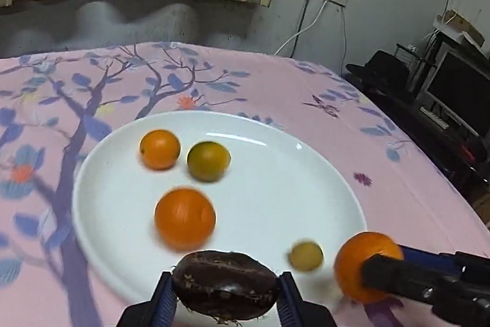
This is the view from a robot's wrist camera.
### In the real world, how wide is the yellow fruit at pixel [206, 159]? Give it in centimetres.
about 4.0 centimetres

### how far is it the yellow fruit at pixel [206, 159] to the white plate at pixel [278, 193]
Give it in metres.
about 0.083 metres

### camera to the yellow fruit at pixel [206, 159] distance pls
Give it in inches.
about 10.6 inches

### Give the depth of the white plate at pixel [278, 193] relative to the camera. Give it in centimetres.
about 29.9 centimetres

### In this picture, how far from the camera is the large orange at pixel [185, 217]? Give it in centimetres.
about 20.3 centimetres

